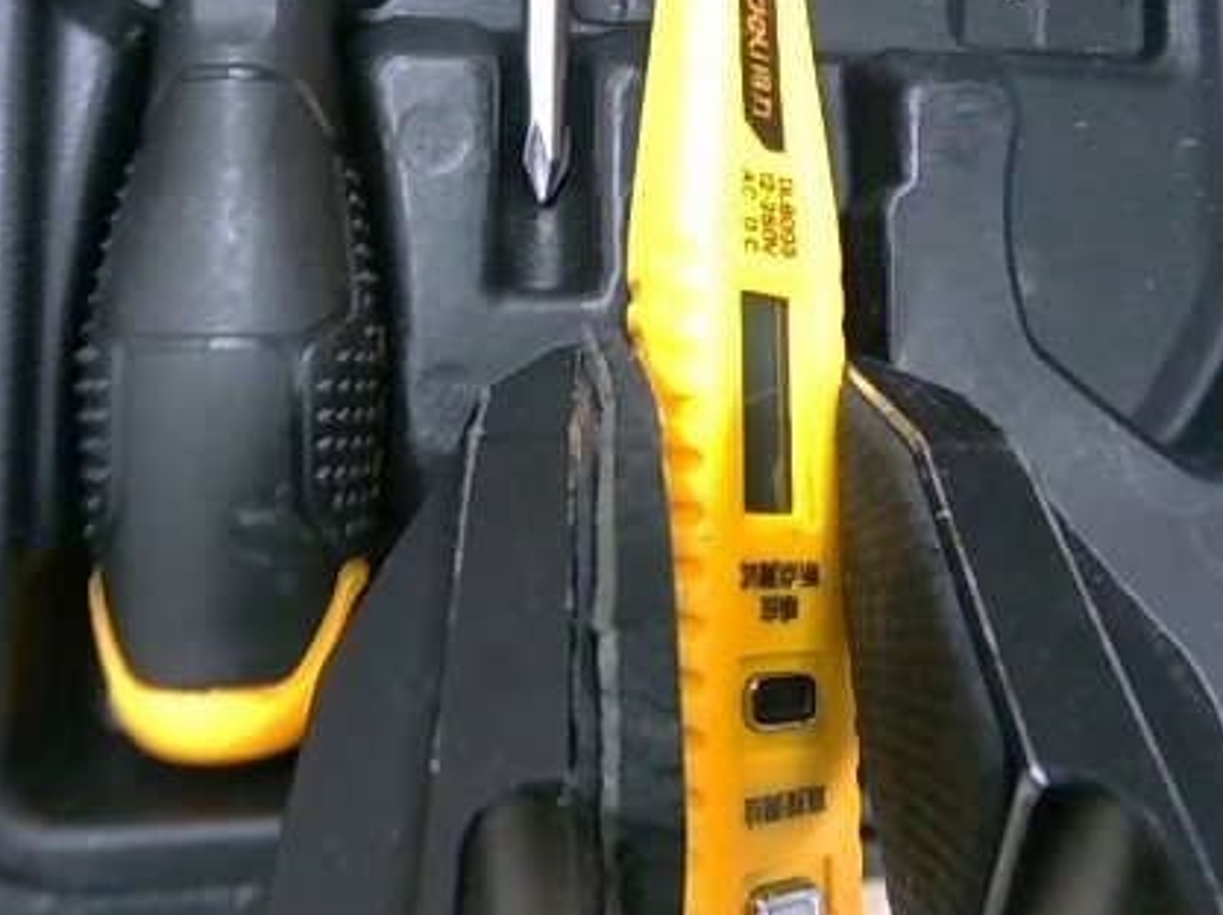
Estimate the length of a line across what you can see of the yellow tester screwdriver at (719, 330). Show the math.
True size ≈ 1.8 cm
Endpoints: (632, 334), (843, 325)
Size in the image = √((843 − 632)² + (334 − 325)²) = 211 px
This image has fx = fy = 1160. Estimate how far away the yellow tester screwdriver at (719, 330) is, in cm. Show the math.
Distance from the camera = focal length × true size ÷ size in the image = 1160 × 1.8 ÷ 211 = 9.9 cm
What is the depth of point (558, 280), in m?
0.104
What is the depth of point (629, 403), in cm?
8.5
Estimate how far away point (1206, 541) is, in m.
0.111
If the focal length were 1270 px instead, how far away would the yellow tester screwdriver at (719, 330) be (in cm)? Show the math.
Distance from the camera = focal length × true size ÷ size in the image = 1270 × 1.8 ÷ 211 = 10.8 cm
